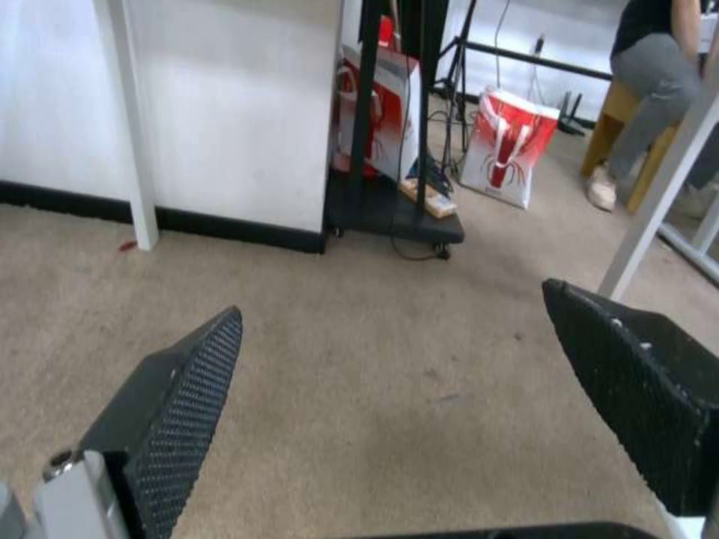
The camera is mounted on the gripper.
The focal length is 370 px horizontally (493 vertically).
depth of pixel (308, 52) relative to pixel (72, 342), how much more
Answer in a sentence.
The distance from the camera to pixel (308, 52) minus the distance to pixel (72, 342) comes out to 128 millimeters.
depth of pixel (341, 49) relative to pixel (410, 329), how much more
Answer in a sentence.
The distance from the camera to pixel (341, 49) minus the distance to pixel (410, 329) comes out to 159 millimeters.
depth of pixel (214, 248) relative to pixel (302, 333), how much more
Answer in a sentence.
The distance from the camera to pixel (214, 248) minus the distance to pixel (302, 333) comes out to 154 millimeters.
Checking: how far is pixel (146, 312) from my camera right now? Tell me briefly.
In camera coordinates, pixel (146, 312) has a depth of 746 millimeters.
